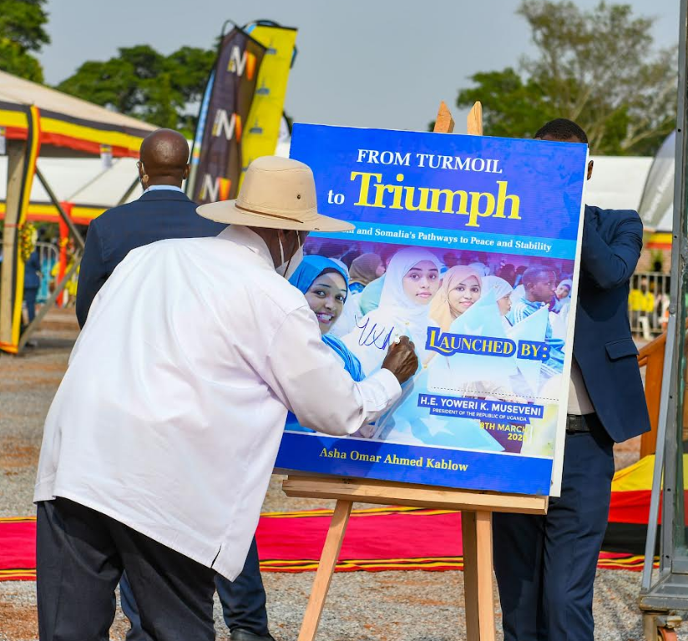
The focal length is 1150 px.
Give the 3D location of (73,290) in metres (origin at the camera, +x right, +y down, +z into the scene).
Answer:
(-6.96, -0.76, 29.56)

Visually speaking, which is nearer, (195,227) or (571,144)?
(571,144)

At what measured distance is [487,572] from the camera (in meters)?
3.33

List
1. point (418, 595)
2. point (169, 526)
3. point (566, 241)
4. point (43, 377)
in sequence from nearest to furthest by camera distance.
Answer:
point (169, 526), point (566, 241), point (418, 595), point (43, 377)

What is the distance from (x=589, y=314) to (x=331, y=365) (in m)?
1.13

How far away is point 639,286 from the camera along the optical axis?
2791 cm

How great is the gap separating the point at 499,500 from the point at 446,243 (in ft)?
2.50

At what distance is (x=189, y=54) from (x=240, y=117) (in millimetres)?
63129

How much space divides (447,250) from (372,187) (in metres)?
0.30

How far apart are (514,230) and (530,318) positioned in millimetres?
260

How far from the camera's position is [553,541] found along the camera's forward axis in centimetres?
360

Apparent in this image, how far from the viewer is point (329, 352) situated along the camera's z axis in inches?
109

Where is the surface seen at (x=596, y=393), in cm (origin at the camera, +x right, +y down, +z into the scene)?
(77, 22, 349)

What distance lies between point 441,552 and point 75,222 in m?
26.2

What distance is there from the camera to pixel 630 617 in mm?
5238

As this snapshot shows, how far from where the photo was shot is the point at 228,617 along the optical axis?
4340 mm

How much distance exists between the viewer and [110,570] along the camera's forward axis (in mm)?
2764

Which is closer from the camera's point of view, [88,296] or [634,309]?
[88,296]

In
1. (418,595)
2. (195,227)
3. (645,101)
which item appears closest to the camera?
(195,227)

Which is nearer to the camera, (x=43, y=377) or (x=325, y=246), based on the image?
(x=325, y=246)

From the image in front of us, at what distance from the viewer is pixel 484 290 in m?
3.36

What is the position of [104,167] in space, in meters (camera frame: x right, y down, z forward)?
(-3.57, -2.29, 17.11)

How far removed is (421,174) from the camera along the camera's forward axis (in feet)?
11.2
